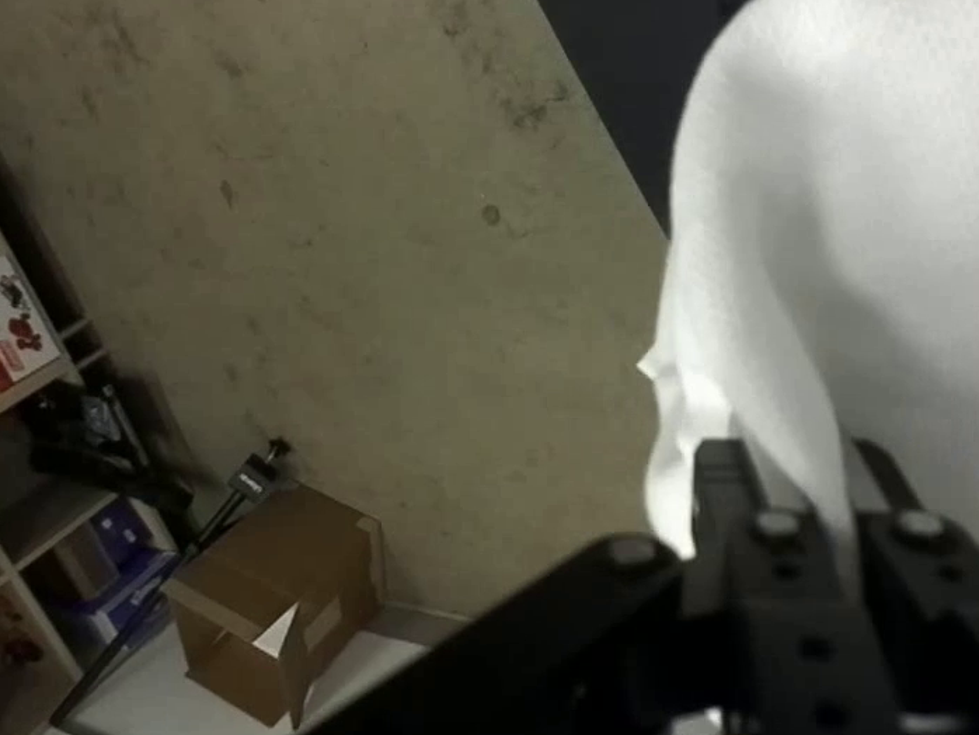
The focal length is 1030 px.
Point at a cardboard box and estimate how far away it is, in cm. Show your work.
Location: (284, 547)
Edge pixels: (206, 689), (341, 503)
Size in the image = sqrt((341 - 206)**2 + (689 - 503)**2) = 230 px
Real size ~ 49.1 cm
Distance from the camera = focal length * real size / size in the image = 1030 * 49.1 / 230 = 219.9 cm
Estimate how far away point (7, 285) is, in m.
2.239
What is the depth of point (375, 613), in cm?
229.5
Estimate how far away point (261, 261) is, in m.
1.948
